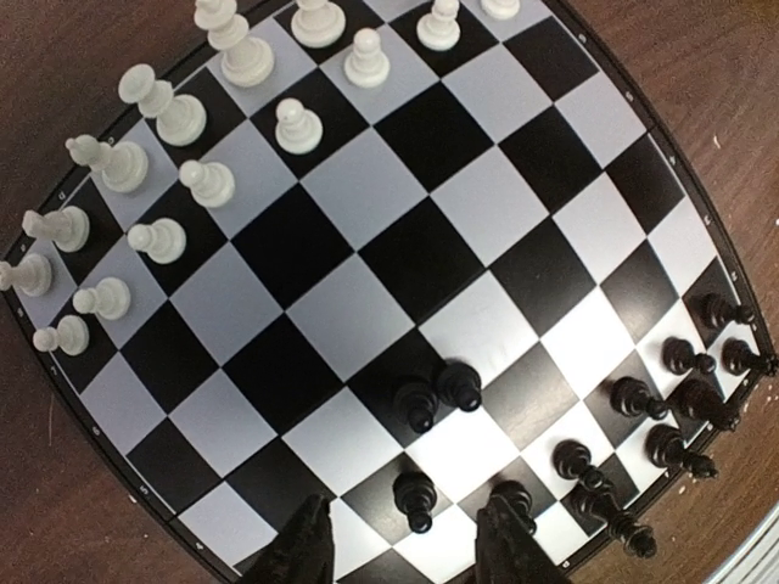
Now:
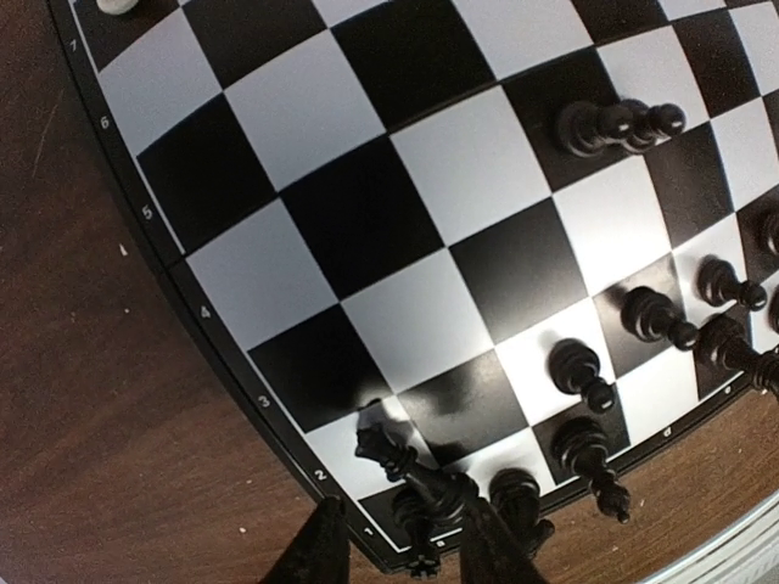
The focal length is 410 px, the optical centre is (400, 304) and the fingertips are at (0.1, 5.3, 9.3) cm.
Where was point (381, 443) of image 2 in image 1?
out of view
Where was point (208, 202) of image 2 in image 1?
[181, 484]
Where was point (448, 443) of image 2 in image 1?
out of view
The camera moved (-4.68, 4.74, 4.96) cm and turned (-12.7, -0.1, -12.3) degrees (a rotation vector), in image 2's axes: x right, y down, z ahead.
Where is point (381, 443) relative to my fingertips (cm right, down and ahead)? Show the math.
Same point in image 1: out of view, so can't triangulate
Estimated depth ≈ 11.4 cm
Right of the camera ≈ -0.6 cm
Down from the camera ≈ 4.0 cm
Offset = (right, down, depth) - fingertips = (-0.6, 4.0, 11.4) - (0.1, 5.3, 9.3) = (-0.7, -1.3, 2.1) cm
Between the fingers? no
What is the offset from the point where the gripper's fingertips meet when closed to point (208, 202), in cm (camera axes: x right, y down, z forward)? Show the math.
Same point in image 1: (181, 484)
Lens distortion: too large to triangulate
Estimated depth ≈ 9.9 cm
Right of the camera ≈ -5.1 cm
Down from the camera ≈ -2.7 cm
Offset = (right, down, depth) - fingertips = (-5.1, -2.7, 9.9) - (0.1, 5.3, 9.3) = (-5.2, -8.0, 0.6) cm
Between the fingers? no
